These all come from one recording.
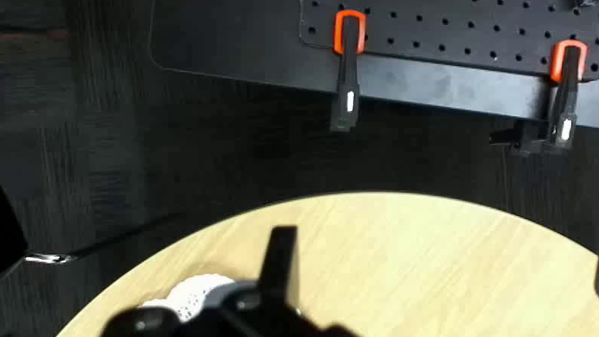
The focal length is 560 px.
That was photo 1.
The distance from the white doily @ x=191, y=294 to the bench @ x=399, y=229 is 0.23 meters.
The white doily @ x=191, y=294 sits 0.60 meters from the camera.
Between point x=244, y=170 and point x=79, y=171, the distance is 0.40 meters.
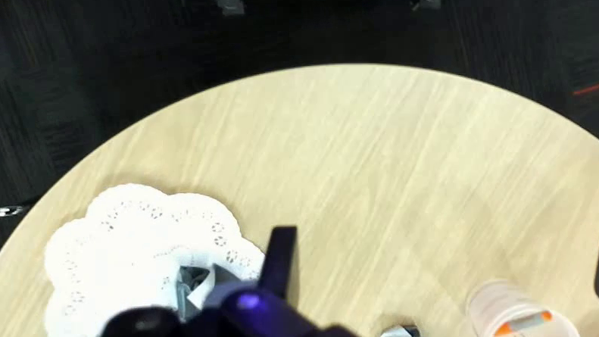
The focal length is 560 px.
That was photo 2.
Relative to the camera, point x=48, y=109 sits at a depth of 1.35 meters.
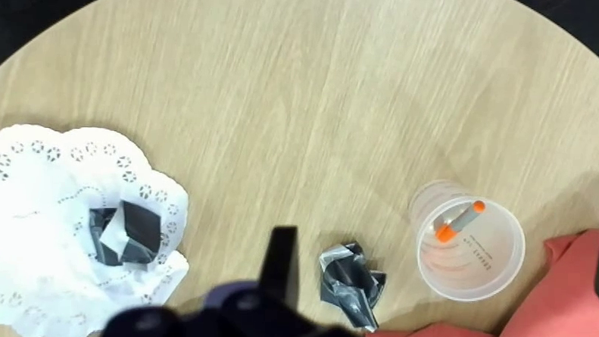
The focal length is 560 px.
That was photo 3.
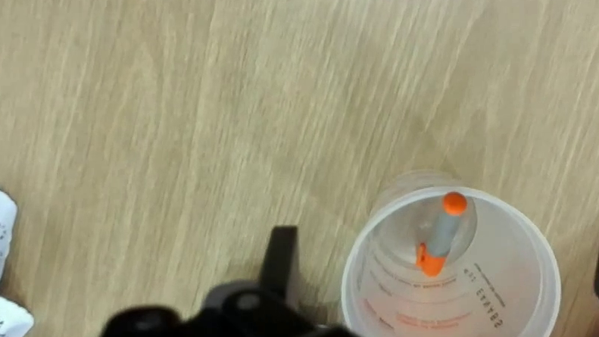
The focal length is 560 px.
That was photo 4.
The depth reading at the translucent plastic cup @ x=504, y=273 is 0.27 meters.
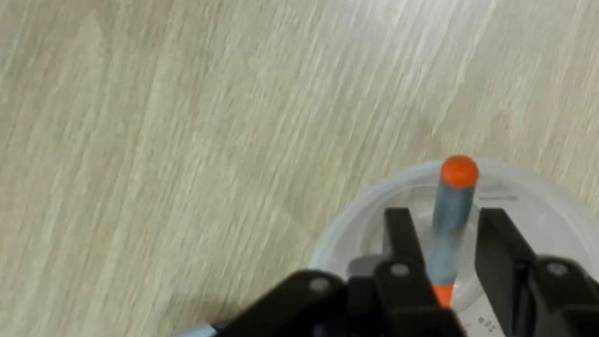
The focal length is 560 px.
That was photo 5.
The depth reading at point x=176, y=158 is 0.27 meters.
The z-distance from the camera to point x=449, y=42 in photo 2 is 1.29 meters.
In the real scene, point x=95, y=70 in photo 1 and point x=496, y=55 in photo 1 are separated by 1.08 meters, point to point.
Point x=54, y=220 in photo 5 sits 0.28 meters from the camera.
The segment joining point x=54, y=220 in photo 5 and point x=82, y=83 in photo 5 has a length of 0.07 meters.
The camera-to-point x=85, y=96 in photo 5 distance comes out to 0.27 meters.
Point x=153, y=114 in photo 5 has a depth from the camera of 0.27 meters.
